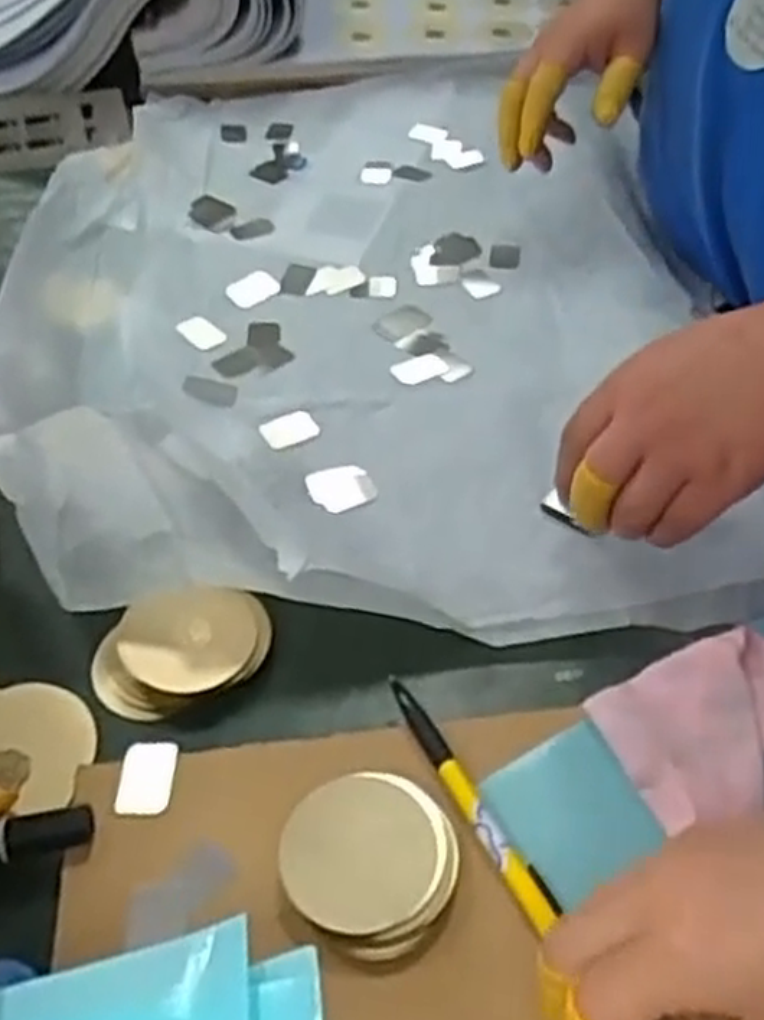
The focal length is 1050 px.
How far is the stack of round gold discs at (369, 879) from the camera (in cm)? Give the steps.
Edges: (369, 770), (369, 963)
Actual size ≈ 7.6 cm
Size in pixels = 963 − 770 = 193 px
Distance from the camera = focal length × actual size ÷ size in pixels = 1050 × 7.6 ÷ 193 = 41.3 cm
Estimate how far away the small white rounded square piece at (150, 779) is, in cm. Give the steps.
Edges: (147, 742), (147, 818)
Actual size ≈ 3.2 cm
Size in pixels = 818 − 742 = 76 px
Distance from the camera = focal length × actual size ÷ size in pixels = 1050 × 3.2 ÷ 76 = 44.2 cm
